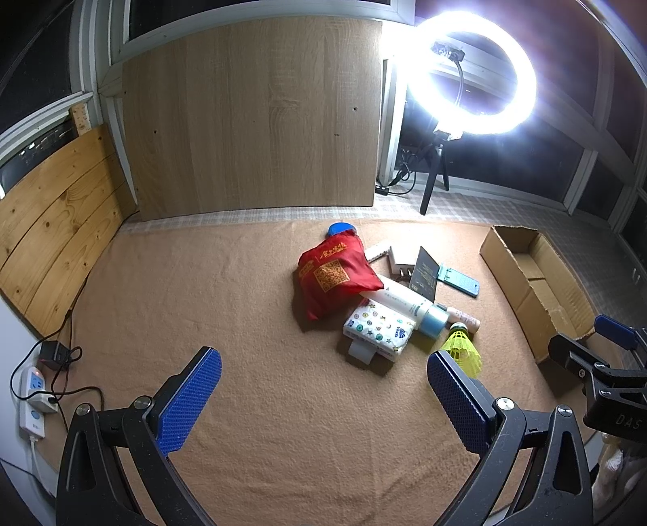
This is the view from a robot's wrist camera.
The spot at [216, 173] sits 44.6 cm from the camera.
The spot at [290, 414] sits 23.6 cm from the camera.
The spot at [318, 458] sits 20.3 cm from the camera.
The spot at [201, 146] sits 40.7 cm from the camera.
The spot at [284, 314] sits 32.4 cm from the camera.
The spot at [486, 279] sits 37.4 cm from the camera.
